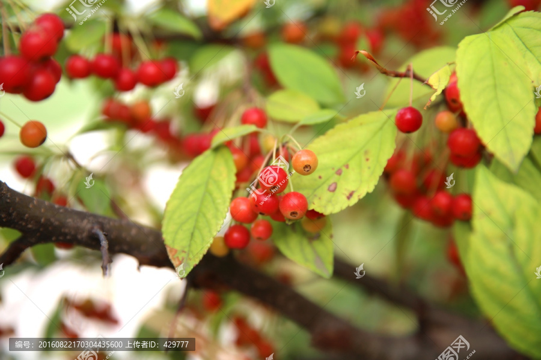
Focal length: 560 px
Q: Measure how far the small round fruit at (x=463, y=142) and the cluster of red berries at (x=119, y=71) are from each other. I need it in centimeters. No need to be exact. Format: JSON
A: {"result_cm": 13}
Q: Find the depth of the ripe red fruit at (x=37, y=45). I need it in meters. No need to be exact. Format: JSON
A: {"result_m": 0.15}
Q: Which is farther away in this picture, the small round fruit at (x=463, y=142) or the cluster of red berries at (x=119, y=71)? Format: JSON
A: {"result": "cluster of red berries"}
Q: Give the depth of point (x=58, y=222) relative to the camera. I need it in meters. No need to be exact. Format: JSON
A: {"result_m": 0.14}
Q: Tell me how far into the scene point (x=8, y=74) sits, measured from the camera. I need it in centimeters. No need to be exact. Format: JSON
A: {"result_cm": 15}
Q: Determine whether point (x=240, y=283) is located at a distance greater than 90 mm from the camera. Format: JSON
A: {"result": true}
